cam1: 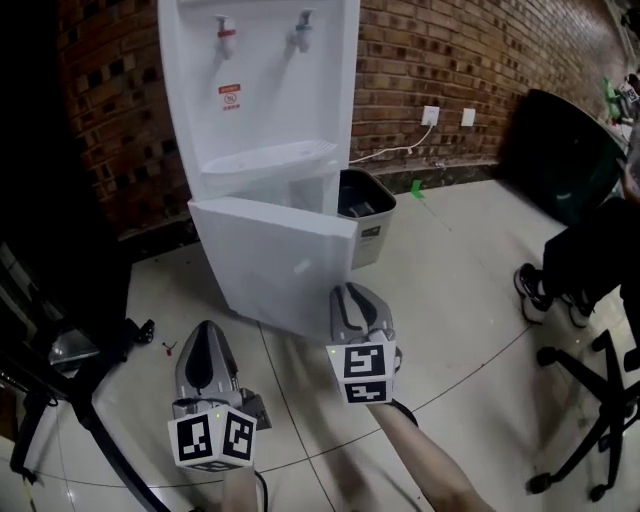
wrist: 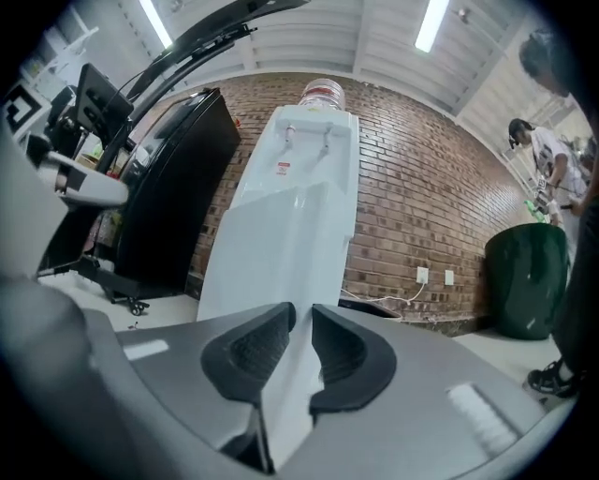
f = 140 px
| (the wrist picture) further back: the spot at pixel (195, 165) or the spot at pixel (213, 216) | The spot at pixel (213, 216). |
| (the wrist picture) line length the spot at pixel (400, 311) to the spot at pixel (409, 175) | 85.9 centimetres. |
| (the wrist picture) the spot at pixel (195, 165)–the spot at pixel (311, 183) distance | 58.6 centimetres. |
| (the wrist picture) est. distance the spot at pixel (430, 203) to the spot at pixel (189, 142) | 139.3 centimetres. |
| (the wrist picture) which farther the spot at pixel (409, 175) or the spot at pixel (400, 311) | The spot at pixel (409, 175). |
